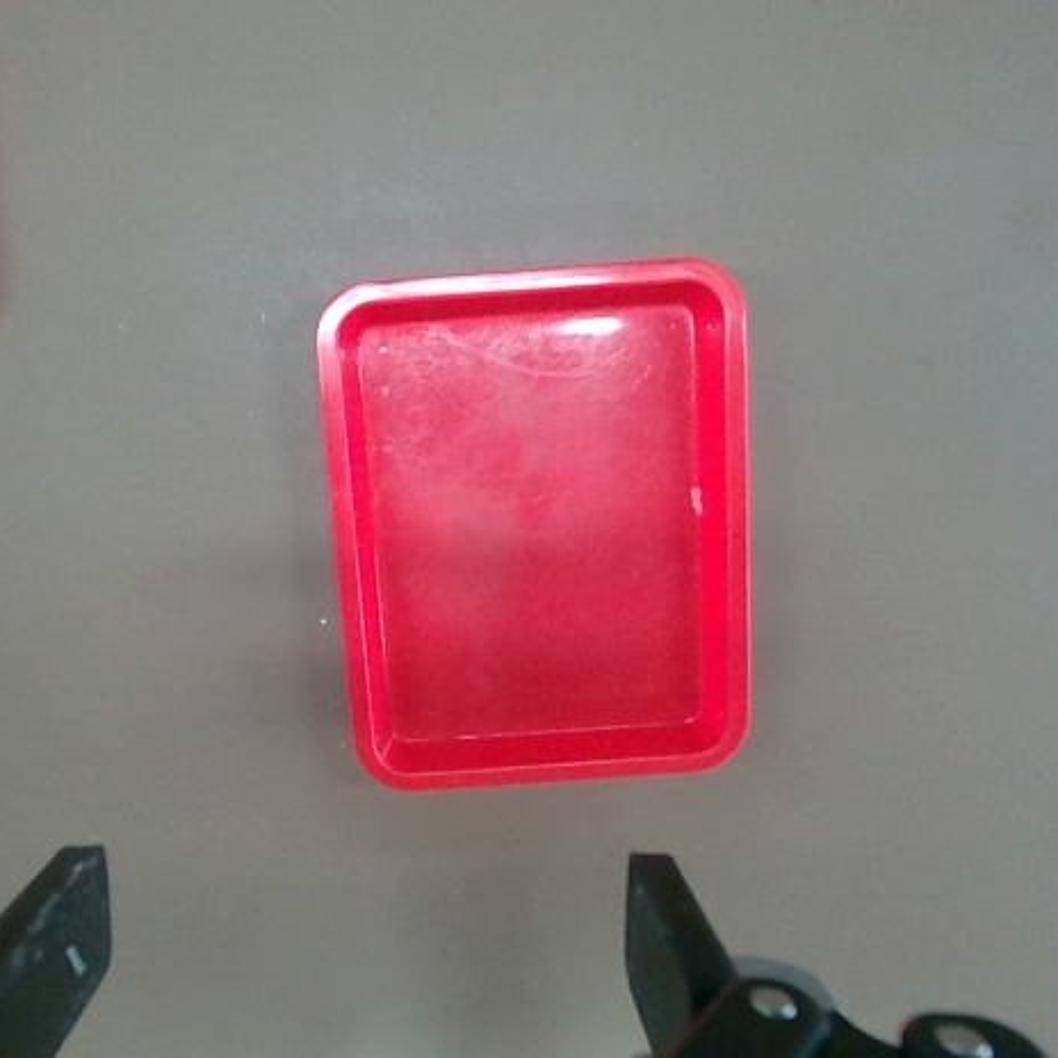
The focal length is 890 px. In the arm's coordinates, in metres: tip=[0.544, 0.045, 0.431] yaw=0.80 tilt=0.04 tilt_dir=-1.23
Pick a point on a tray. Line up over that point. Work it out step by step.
Tray: pixel (536, 432)
Where the gripper would land: (424, 539)
Gap right in the image ≈ 0.075 m
Gap up in the image ≈ 0.072 m
Image right, in the arm's axes = (cos(yaw), sin(yaw)) = (cos(0.80), sin(0.80)) = (0.697, 0.717)
Image up, in the arm's axes = (-sin(yaw), cos(yaw)) = (-0.717, 0.697)
Move = gap right × image right + gap up × image up = 0.075 × (0.697, 0.717) + 0.072 × (-0.717, 0.697) = (0.001, 0.104) m
New position = tip + move = (0.544, 0.045) + (0.001, 0.104) = (0.545, 0.149) m
Distance to move = √(0.001² + 0.104²) = 0.104 m
Already lined up (within 0.02 m)? 0.104 ≥ 0.02, so no
